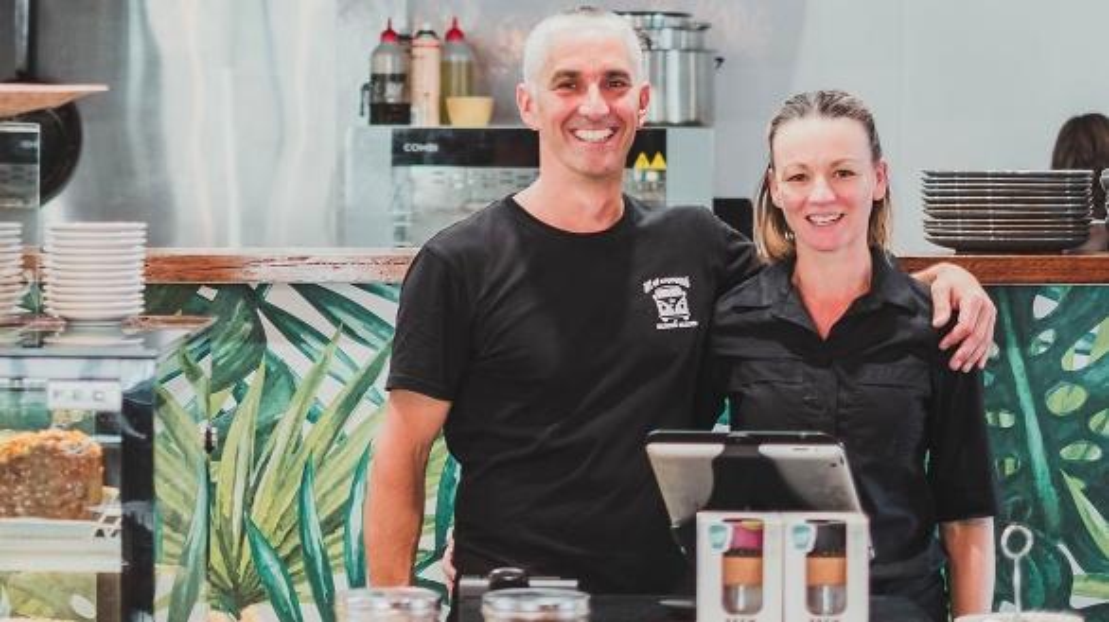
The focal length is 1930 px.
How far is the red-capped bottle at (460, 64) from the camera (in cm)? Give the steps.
Endpoints: (449, 26), (448, 123)
Real span ≈ 34.9 cm
Span in the image = √((449 - 448)² + (123 - 26)²) = 97 px
Depth = focal length × real span / span in the image = 1930 × 34.9 / 97 = 694.4 cm
